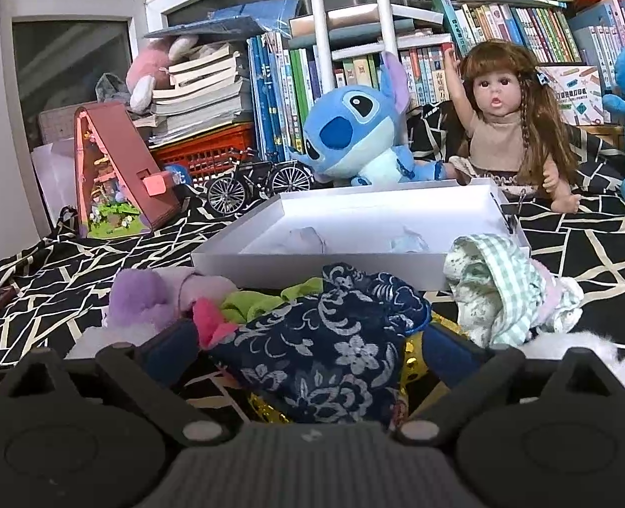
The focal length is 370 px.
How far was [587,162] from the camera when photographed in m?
0.44

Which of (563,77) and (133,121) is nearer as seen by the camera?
(563,77)

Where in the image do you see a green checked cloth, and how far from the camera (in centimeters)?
(497, 286), 16.5 centimeters

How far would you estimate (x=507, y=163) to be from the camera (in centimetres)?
44.4

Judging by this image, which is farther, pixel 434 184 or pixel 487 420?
pixel 434 184

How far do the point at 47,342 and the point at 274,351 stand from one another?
28.7cm

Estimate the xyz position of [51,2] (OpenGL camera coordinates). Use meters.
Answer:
(-0.591, 0.555, -0.537)

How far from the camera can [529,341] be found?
16.7cm

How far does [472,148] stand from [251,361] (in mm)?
458

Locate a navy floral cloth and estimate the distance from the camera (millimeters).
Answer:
(332, 351), 147 millimeters

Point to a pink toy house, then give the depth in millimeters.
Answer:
(117, 176), 562 millimeters

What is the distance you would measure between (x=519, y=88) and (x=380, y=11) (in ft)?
0.83

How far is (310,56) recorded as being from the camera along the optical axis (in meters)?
0.58

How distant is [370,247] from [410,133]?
290 mm

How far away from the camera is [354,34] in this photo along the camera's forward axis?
0.54 m

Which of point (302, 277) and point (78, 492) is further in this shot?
point (302, 277)

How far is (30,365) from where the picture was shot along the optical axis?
0.07 metres

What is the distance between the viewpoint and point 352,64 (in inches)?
22.56

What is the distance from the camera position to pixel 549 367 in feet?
0.26

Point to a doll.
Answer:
(502, 126)

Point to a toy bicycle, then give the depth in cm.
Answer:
(257, 186), 62.4 cm

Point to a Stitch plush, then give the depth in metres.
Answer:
(357, 136), 0.475 metres

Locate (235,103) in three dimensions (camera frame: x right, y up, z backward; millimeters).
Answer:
(-133, 256, -594)
